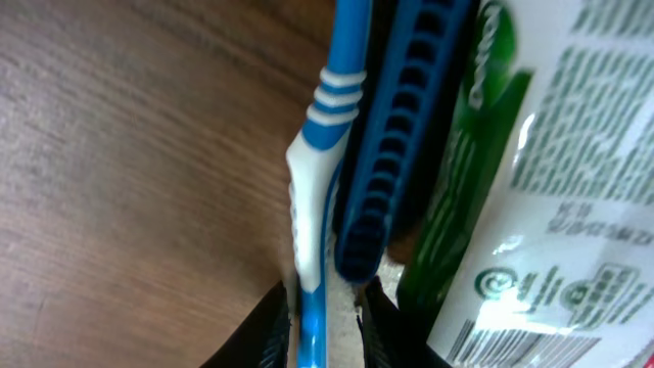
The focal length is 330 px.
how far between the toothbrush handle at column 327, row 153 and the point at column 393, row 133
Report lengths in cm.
1.3

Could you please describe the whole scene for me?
A blue and white handle, which looks like a toothbrush handle, lies on a brown wood-grain surface beside a darker blue item with a row of dark slots. To the right is a white and green package with printed text and a barcode. The dark tips of a gripper are visible at the bottom edge.

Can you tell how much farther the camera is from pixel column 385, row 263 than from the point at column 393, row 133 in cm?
3.0

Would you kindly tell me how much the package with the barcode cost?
Sorry, I can't tell its price from the photo.

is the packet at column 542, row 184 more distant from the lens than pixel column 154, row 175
no

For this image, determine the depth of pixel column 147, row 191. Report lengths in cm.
8.2

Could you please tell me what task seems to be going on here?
The gripper seems to be reaching to pick up the slim item between its tips.

